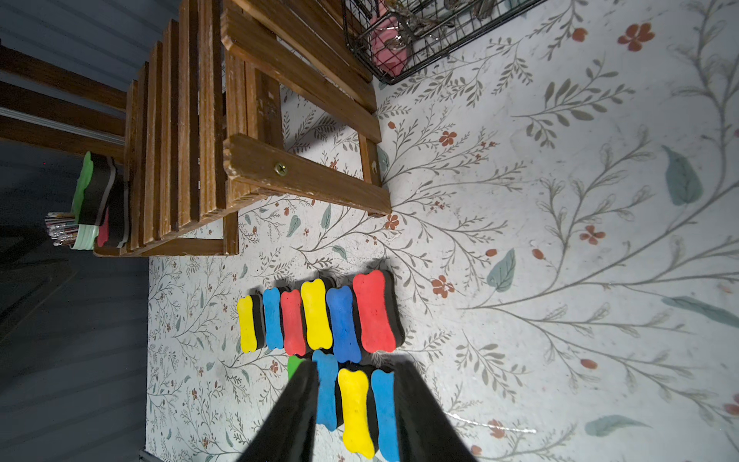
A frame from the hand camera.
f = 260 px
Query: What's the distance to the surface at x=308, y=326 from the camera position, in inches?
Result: 11.8
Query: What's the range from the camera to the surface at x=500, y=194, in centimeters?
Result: 21.5
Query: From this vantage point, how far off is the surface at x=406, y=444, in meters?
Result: 0.081
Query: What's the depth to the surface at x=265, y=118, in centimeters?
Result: 16.8
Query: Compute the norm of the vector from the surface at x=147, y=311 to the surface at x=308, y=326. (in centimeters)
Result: 59.0
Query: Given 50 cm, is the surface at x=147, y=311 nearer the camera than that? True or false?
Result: false
